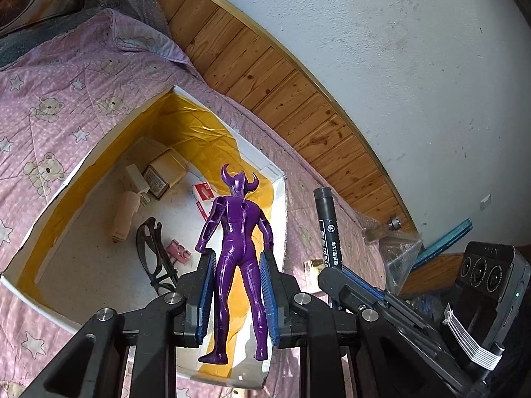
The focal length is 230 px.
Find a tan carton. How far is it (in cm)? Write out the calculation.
Location: (164, 175)
Opposite edges: (153, 159), (175, 185)
Span in pixels = √((175 − 153)² + (185 − 159)²) = 34 px
True span ≈ 4.8 cm
Depth = focal length × true span / span in pixels = 230 × 4.8 / 34 = 32.5 cm
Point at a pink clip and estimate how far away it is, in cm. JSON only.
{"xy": [178, 251], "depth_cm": 29.8}
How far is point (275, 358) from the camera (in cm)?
30.8
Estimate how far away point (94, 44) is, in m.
0.36
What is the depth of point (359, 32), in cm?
42.1
